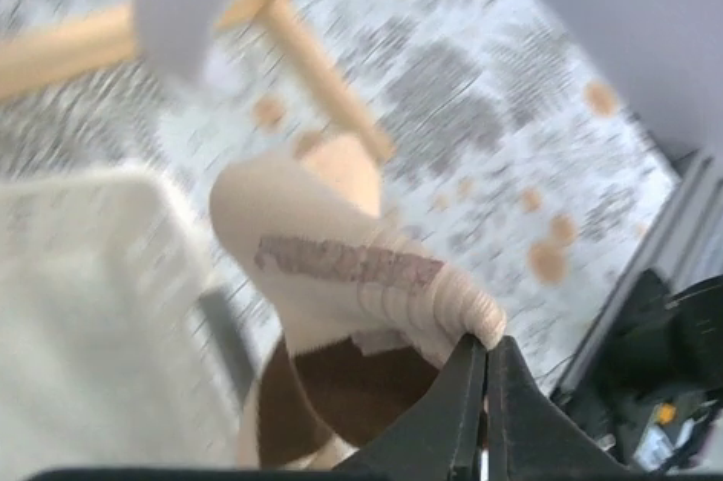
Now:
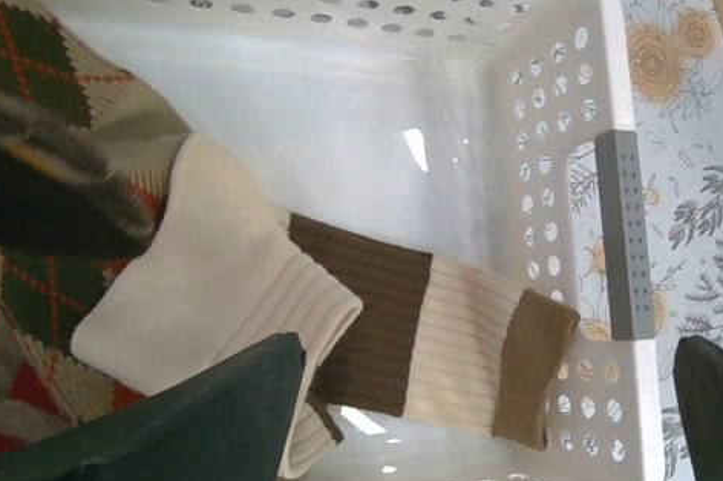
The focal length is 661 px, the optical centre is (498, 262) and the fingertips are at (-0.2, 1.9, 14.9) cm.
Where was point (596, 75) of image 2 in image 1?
[178, 249]
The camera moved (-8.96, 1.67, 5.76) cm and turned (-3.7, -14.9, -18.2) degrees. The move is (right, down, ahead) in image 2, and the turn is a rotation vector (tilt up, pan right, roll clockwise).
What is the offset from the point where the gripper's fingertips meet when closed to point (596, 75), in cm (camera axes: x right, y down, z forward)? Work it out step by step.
Same point in image 1: (178, 249)
Lens distortion: small
With the camera's turn undone = (178, 249) rotated by (3.7, 14.9, 18.2) degrees = (391, 143)
Disparity in x = 391 - 596 = -205 px
Pixels from centre = 391 - 498 = -107 px
Depth = (focal length * move right - pixels from centre * move ahead) / disparity = (661 * (-8.96) - (-107) * 5.76) / (-205) = (-5922.56 - (-616.32)) / (-205) = -5306.24 / (-205) = 25.9 cm
Right of the camera = (x - centre x) * depth / focal length = (596 - 498) * 25.9 / 661 = 3.8 cm
Down from the camera = (y - centre y) * depth / focal length = (75 - 262) * 25.9 / 661 = -7.3 cm
From the fingertips = (right, down, depth) - fingertips = (3.8, -7.3, 25.9) - (-0.2, 1.9, 14.9) = (4.0, -9.2, 11.0) cm
If I closed now, would that point be between the fingertips? no
